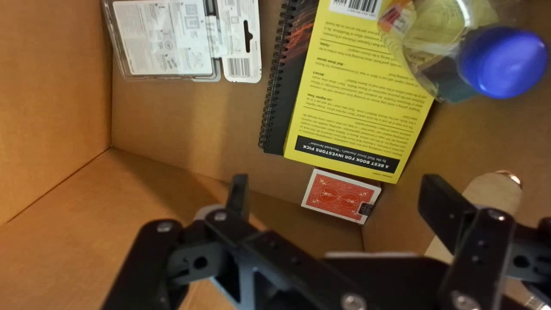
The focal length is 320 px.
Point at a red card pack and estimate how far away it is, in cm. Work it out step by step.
Position in the image: (340, 195)
Endpoints: (307, 185), (374, 205)
Apparent span = sqrt((374 - 307)**2 + (205 - 185)**2) = 70 px
Real span ~ 9.3 cm
Depth = focal length * real span / apparent span = 320 * 9.3 / 70 = 42.5 cm
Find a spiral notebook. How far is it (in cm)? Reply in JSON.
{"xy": [277, 129], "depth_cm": 40.0}
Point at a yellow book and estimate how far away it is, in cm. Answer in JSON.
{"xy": [357, 108], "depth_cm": 34.0}
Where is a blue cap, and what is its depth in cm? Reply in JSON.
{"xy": [501, 62], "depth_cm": 13.9}
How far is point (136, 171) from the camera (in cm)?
42.7
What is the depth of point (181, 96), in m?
0.408
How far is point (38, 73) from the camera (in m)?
0.296
